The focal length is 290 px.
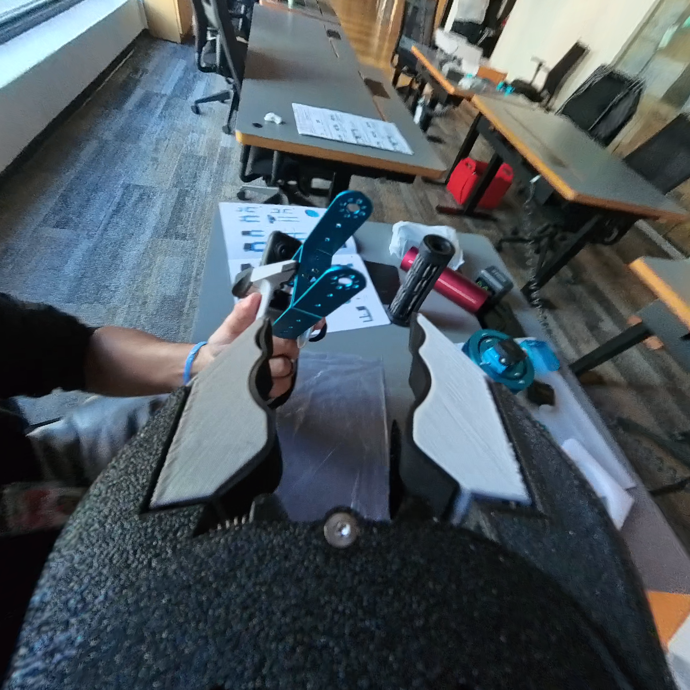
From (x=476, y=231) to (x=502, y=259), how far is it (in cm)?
36.1

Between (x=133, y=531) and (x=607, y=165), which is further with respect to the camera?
(x=607, y=165)

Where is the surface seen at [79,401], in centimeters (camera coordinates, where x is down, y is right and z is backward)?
(20.5, -96.1, -104.8)

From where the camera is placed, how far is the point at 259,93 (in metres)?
1.111

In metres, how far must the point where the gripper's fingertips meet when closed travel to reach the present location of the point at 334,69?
1.992

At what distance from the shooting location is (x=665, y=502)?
1.338 meters

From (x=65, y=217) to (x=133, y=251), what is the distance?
42.9cm

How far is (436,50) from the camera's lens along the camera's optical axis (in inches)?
108.42

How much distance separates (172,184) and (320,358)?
207.3 centimetres

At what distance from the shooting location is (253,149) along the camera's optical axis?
1.435 meters

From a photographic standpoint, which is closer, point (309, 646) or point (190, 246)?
point (309, 646)

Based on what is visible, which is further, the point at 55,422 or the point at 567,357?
the point at 567,357

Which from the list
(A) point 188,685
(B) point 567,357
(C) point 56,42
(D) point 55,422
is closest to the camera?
(A) point 188,685

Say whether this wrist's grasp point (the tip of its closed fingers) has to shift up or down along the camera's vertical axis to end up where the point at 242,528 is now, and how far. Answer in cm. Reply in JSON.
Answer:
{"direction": "down", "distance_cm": 4.8}

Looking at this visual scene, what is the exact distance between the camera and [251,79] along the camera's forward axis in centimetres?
118.4

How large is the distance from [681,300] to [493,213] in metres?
2.078

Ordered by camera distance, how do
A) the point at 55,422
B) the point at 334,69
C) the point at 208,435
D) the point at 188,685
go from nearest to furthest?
1. the point at 188,685
2. the point at 208,435
3. the point at 55,422
4. the point at 334,69

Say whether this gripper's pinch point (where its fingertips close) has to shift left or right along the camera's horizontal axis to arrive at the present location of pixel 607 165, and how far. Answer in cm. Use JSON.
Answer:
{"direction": "right", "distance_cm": 143.7}

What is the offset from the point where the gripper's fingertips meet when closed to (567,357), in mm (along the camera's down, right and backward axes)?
(93, 1364, -1617)

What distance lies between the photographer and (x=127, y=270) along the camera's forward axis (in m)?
1.436

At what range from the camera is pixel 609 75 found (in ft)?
8.600

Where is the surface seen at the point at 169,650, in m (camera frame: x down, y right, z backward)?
(0.041, -0.024, -0.039)

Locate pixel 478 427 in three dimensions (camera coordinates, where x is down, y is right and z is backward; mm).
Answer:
(22, 35, -75)

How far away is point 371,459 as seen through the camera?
16.82 inches

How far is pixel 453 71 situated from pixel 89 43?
9.422ft

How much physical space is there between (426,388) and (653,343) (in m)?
2.854

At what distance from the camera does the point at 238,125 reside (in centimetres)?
92.7
